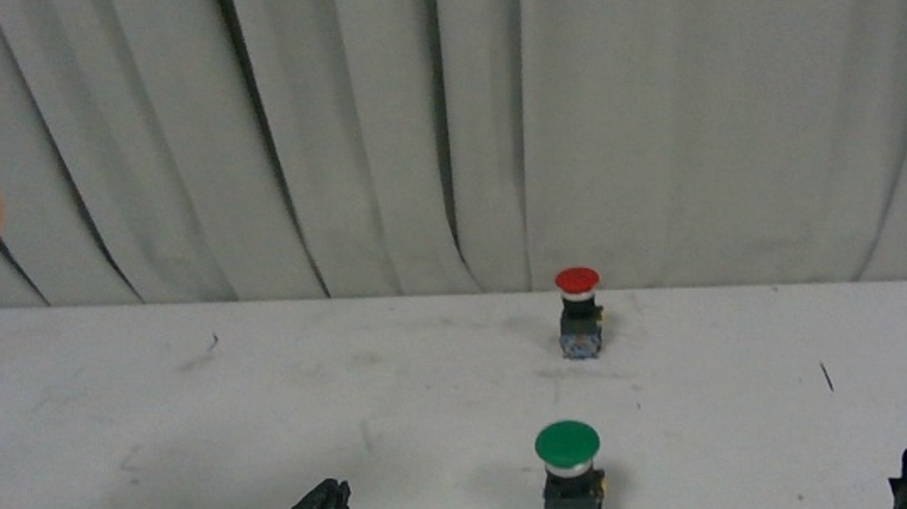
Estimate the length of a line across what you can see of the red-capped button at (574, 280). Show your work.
Actual size ≈ 3.7 cm
Opposite edges: (556, 280), (598, 280)
Size in the image = 598 − 556 = 42 px
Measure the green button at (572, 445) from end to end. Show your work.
Actual size ≈ 3.7 cm
Opposite edges: (535, 445), (598, 445)
Size in the image = 598 − 535 = 63 px
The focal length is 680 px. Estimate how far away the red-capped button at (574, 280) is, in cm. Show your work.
Depth = focal length × actual size ÷ size in the image = 680 × 3.7 ÷ 42 = 59.9 cm
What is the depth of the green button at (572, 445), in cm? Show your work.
Depth = focal length × actual size ÷ size in the image = 680 × 3.7 ÷ 63 = 39.9 cm
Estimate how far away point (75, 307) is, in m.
0.792
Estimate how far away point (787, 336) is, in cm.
61.1
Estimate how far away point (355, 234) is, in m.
0.692
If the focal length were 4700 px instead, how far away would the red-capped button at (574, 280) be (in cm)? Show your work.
Depth = focal length × actual size ÷ size in the image = 4700 × 3.7 ÷ 42 = 414.0 cm
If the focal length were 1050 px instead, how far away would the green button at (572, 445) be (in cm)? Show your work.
Depth = focal length × actual size ÷ size in the image = 1050 × 3.7 ÷ 63 = 61.7 cm
